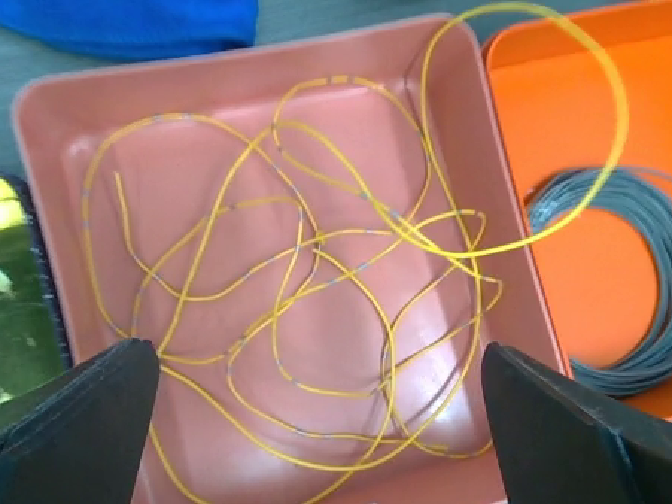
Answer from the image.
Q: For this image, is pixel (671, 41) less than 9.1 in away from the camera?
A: nope
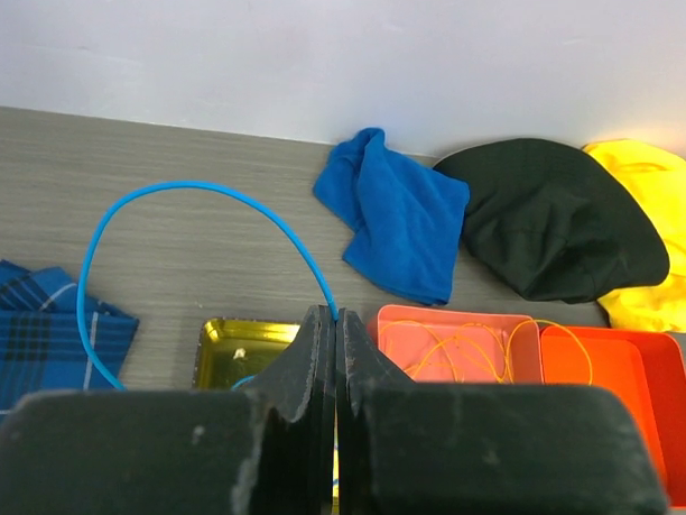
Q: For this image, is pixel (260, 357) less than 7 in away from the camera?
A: nope
